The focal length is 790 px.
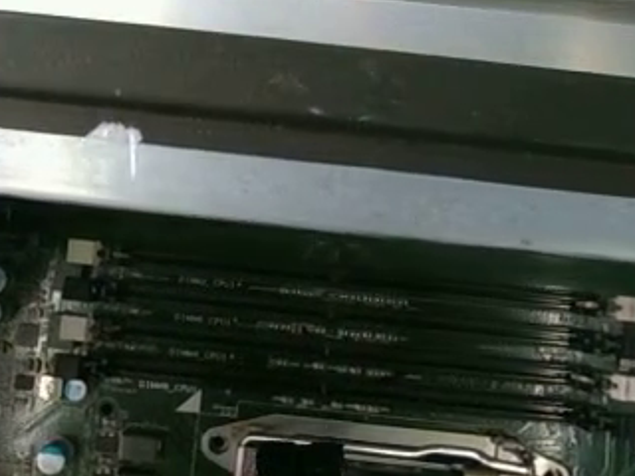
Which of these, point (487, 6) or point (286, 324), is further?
point (487, 6)

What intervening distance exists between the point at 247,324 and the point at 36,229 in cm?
6.6

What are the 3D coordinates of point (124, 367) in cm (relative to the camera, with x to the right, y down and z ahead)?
(-5.4, 3.6, 22.1)

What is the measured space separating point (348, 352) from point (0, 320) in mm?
99

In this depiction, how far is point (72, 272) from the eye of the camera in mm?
221

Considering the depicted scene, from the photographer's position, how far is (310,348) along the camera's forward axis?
225 mm

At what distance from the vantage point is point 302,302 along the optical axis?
22.6 centimetres

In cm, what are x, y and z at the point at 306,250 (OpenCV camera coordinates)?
(-0.3, 0.3, 22.2)

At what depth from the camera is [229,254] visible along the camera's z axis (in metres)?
0.225

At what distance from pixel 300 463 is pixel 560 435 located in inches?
4.33

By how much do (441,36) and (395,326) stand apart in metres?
0.098

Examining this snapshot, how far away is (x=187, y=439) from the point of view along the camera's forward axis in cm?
22.3

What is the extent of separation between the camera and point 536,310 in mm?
230

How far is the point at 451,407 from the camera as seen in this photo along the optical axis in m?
0.228

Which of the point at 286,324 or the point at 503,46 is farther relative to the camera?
the point at 503,46

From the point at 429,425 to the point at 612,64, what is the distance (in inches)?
5.14

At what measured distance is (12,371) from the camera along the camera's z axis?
0.219 metres

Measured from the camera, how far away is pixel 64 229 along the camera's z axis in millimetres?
222

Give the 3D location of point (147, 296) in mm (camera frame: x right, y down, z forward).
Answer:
(-48, 16, 221)
